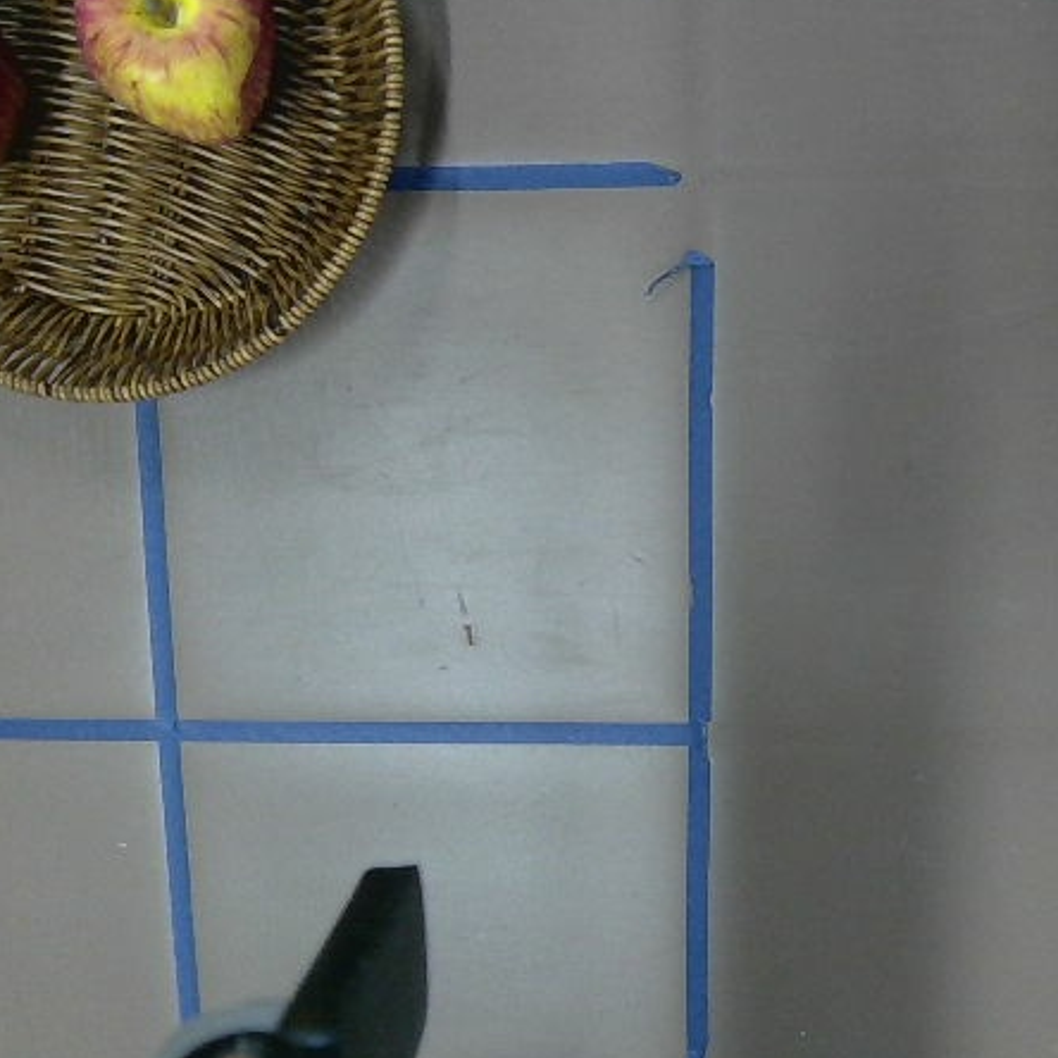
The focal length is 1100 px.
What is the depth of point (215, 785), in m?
0.490
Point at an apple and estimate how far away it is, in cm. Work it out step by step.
Location: (175, 36)
Edge pixels: (82, 54), (270, 54)
Size in pixels = 270 - 82 = 188 px
True size: about 6.4 cm
Distance = focal length * true size / size in pixels = 1100 * 6.4 / 188 = 37.4 cm
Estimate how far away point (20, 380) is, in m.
0.429
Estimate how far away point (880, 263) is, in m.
0.451
